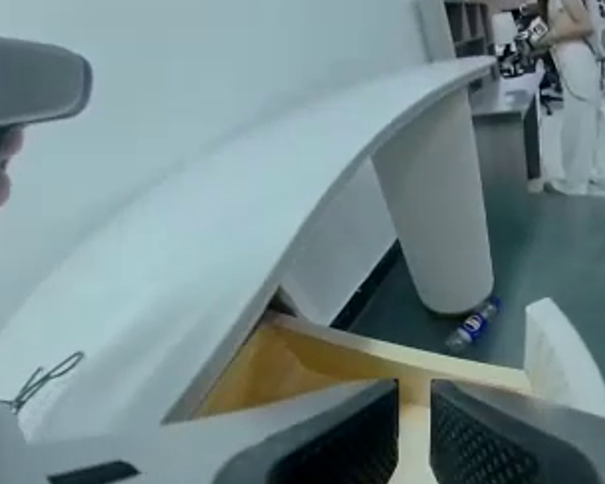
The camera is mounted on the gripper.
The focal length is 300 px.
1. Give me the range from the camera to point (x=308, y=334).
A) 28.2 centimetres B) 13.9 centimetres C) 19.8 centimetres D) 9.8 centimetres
A
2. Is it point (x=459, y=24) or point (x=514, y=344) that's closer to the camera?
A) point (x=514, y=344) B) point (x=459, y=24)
A
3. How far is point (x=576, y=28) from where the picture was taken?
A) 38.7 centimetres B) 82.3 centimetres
B
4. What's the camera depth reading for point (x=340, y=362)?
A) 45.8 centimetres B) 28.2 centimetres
B
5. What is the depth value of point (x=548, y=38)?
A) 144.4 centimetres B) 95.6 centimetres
B
